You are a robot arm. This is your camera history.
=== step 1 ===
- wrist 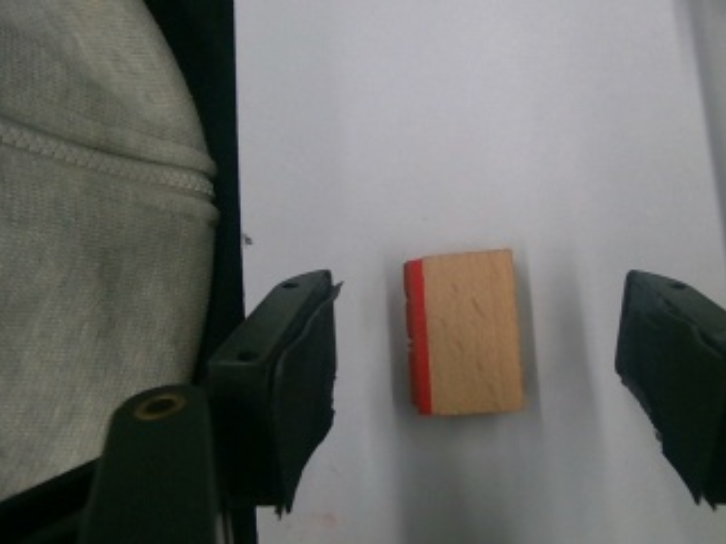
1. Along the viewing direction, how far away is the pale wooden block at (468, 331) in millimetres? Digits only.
109
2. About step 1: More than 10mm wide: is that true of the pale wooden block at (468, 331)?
Yes.
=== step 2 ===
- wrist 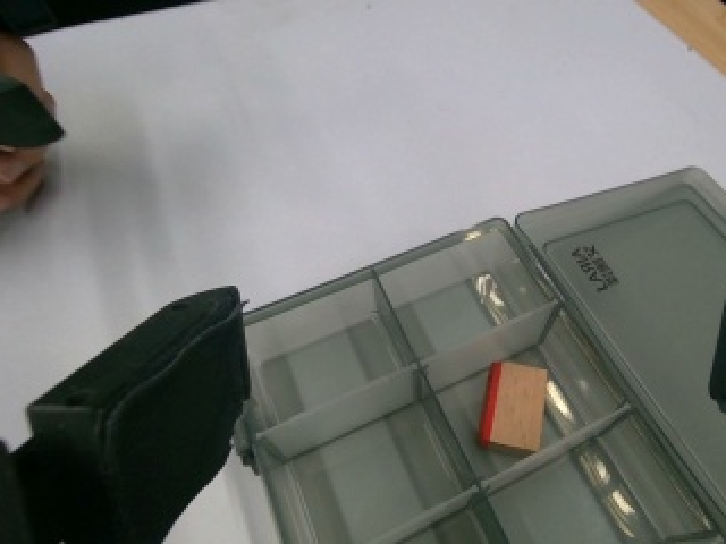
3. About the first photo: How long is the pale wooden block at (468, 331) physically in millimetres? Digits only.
35
